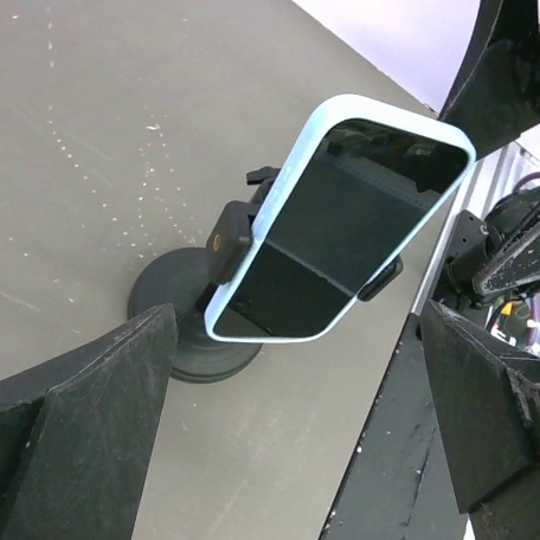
Query: gripper has to go left to reach the phone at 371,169? Reply YES or NO.
Result: NO.
Query: Given the gripper's current pointing direction, how far ahead of the fingertips is the phone? A rough figure will do.
Result: 0.06 m.
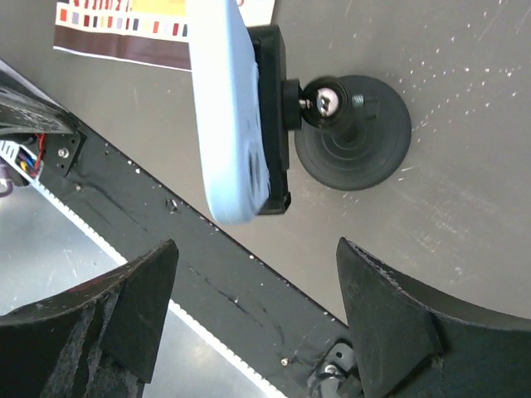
Query: gripper has to go left to reach the phone stand at 334,115? Reply YES or NO.
Result: NO.
Query: Given the gripper's current pointing direction, how far ahead of the fingertips is the phone stand at 334,115? A rough figure will do.
Result: 0.06 m.
